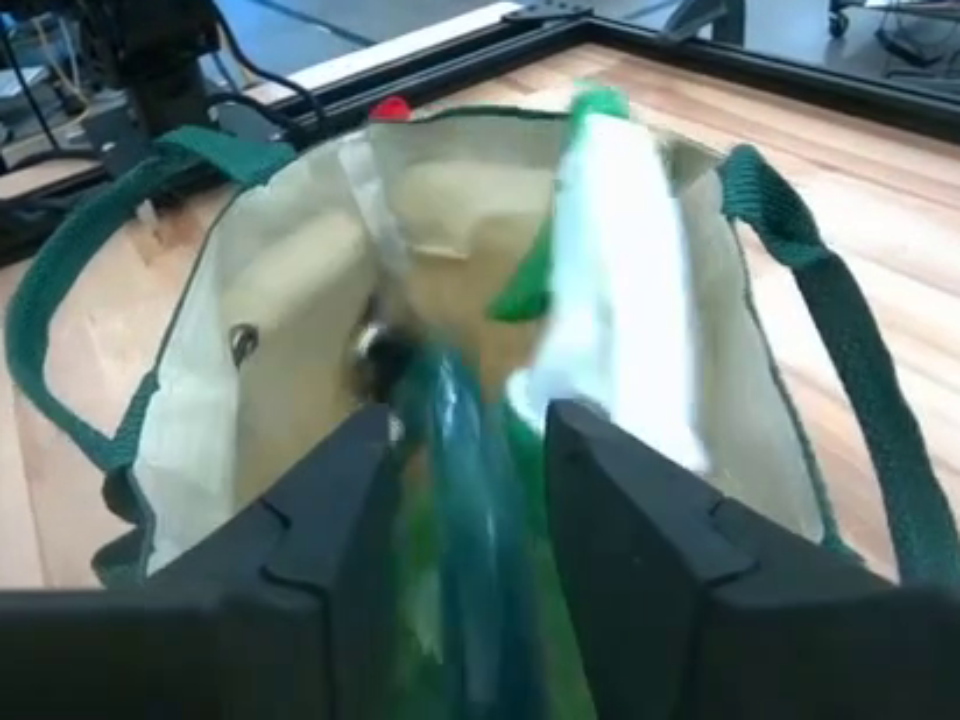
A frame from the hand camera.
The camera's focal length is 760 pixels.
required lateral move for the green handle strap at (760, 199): right
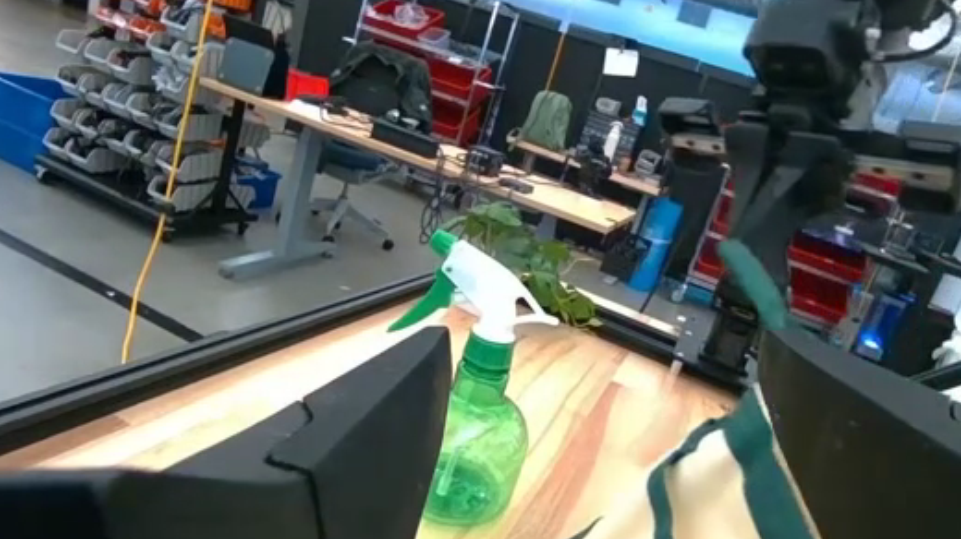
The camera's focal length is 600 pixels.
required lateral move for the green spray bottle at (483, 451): left
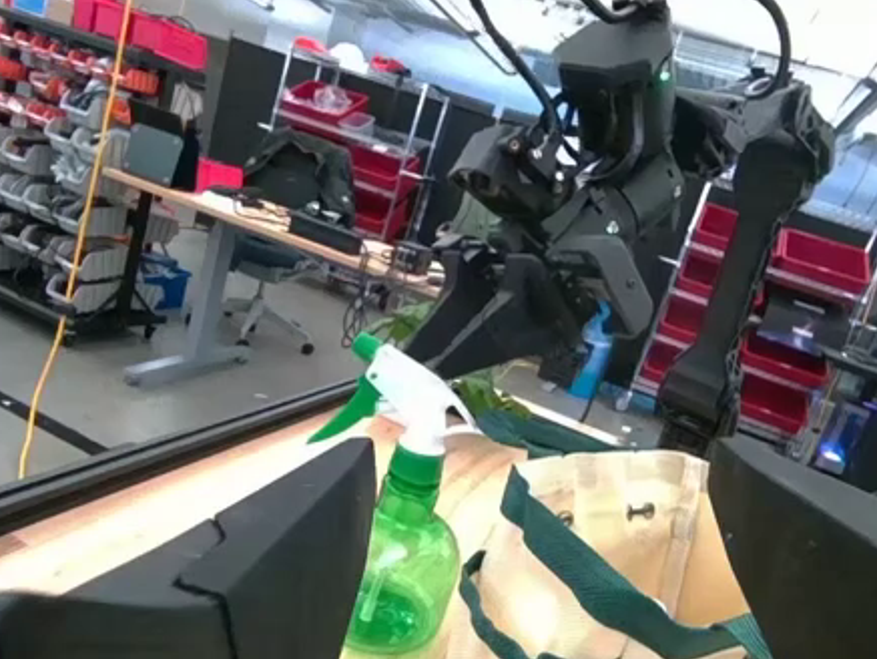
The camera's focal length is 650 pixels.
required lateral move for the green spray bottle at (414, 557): left
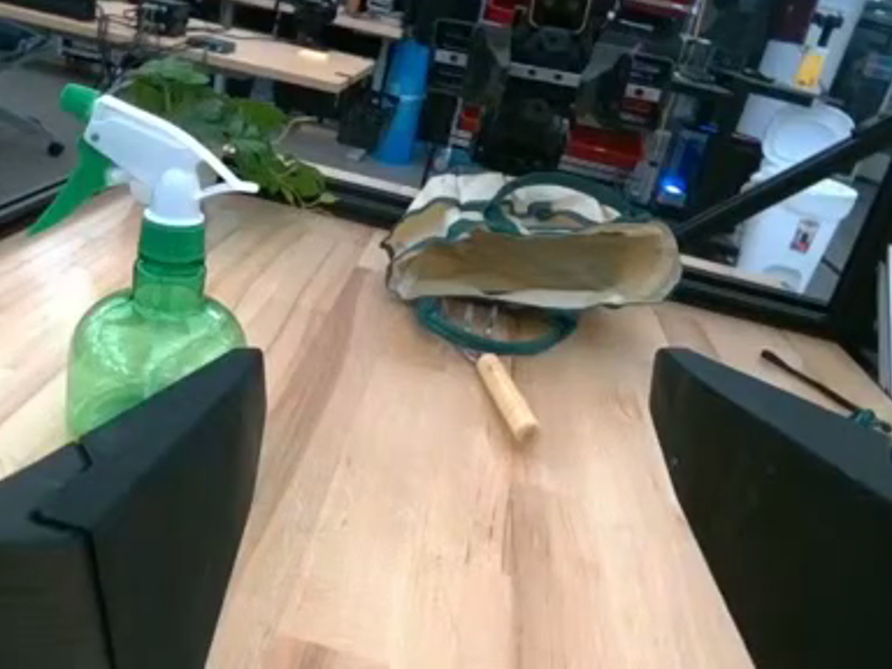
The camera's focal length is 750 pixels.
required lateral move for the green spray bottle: left
